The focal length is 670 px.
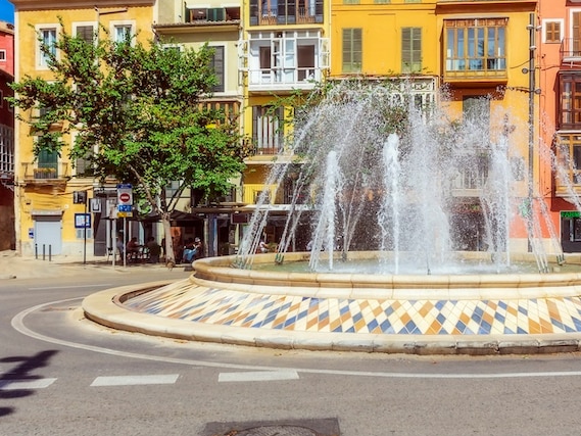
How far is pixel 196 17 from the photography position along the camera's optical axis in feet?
138

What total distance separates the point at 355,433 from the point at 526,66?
34.7 m

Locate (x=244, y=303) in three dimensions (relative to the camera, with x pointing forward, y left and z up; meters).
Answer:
(11.19, 0.74, -1.40)

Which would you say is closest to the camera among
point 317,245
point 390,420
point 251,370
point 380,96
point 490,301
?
point 390,420

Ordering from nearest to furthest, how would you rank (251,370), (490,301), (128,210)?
1. (251,370)
2. (490,301)
3. (128,210)

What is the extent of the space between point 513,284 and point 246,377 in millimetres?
4712

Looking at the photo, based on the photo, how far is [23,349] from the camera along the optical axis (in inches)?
401

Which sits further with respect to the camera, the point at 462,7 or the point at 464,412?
the point at 462,7

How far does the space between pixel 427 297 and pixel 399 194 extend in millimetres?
23320

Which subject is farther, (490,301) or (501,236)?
(501,236)

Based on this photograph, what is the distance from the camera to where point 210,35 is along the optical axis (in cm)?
3917

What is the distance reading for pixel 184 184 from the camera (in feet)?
88.9

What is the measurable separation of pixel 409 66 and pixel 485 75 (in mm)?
4209

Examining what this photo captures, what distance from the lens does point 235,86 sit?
127 ft

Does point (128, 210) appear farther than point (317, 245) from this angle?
Yes

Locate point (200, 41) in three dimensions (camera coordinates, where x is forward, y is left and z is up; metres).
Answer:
(39.29, 5.26, 10.39)

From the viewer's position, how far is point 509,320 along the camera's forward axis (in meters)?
9.82

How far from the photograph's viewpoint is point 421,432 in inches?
231

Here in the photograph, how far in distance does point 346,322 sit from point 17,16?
37011mm

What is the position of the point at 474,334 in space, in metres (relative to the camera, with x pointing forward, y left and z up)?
(9.46, -2.60, -1.64)

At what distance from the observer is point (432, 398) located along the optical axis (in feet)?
22.6

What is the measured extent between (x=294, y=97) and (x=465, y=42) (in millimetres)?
11076

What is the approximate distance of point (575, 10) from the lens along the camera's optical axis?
36.5 metres
